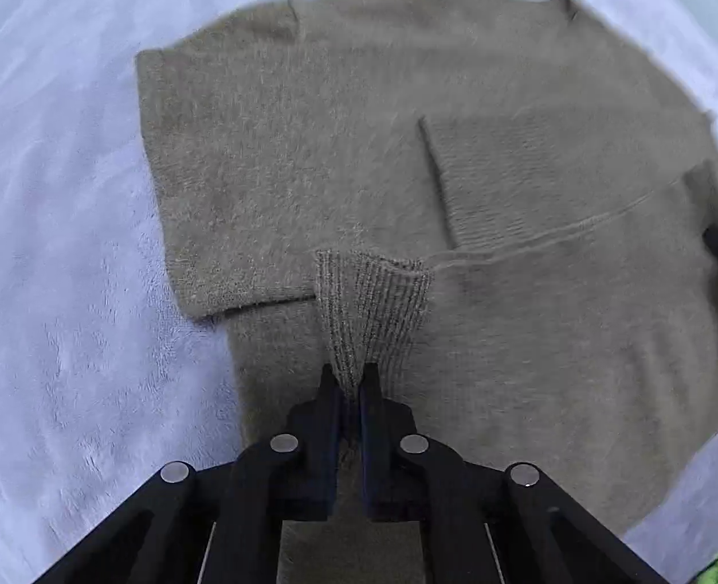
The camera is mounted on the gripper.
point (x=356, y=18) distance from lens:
16.9 centimetres
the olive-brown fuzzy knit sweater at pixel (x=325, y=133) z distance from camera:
15.3 centimetres
